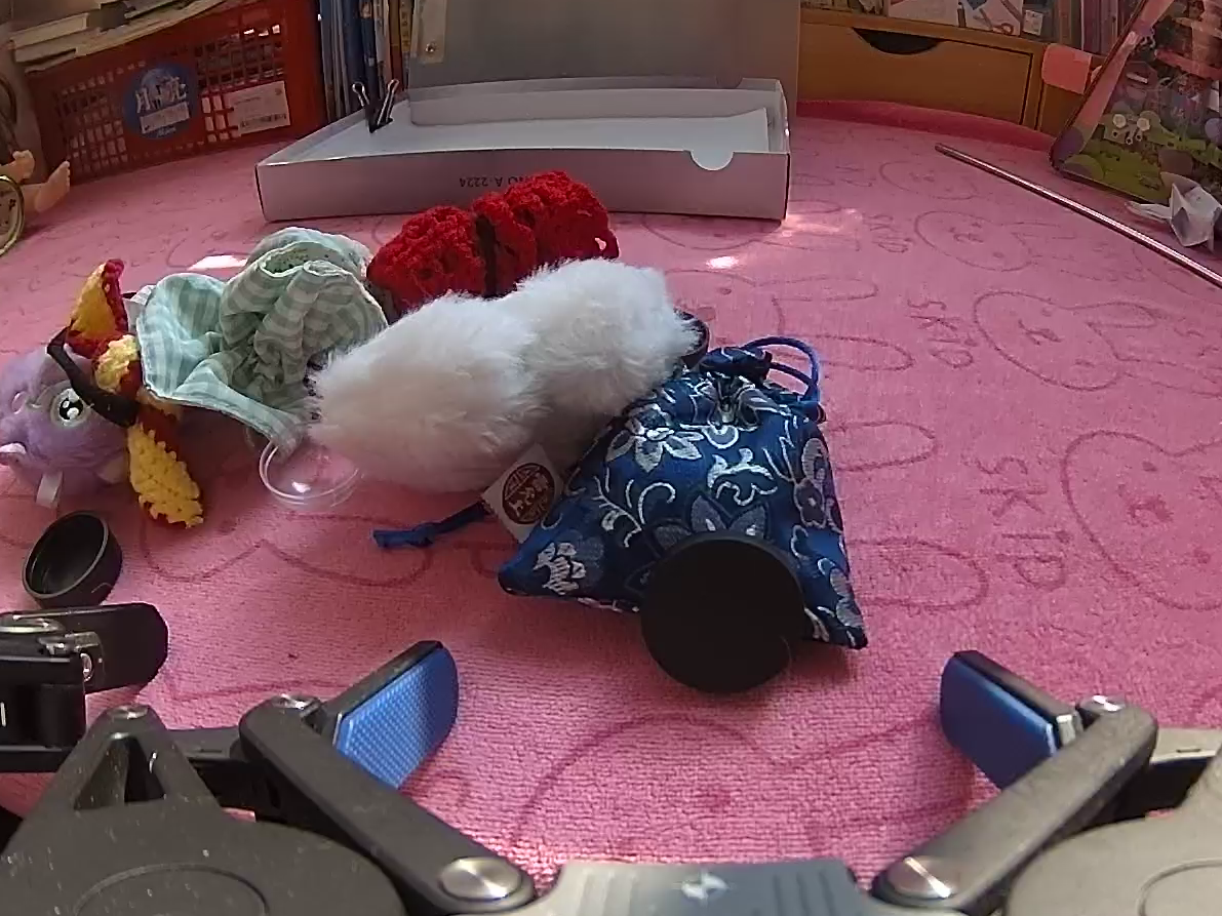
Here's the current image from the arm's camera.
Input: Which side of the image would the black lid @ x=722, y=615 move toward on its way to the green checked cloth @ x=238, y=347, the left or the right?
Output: Left
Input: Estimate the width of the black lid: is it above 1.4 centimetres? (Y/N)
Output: Y
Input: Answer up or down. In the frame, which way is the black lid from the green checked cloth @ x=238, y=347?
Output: Down
